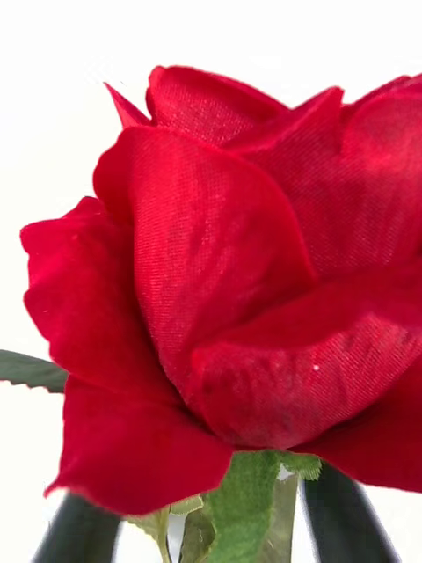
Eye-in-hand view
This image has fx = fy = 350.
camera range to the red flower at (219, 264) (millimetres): 54
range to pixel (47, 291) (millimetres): 67
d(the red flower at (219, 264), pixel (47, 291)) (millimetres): 36
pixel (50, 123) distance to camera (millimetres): 94
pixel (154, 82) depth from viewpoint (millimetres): 56
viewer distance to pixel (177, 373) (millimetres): 64
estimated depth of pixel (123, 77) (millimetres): 91
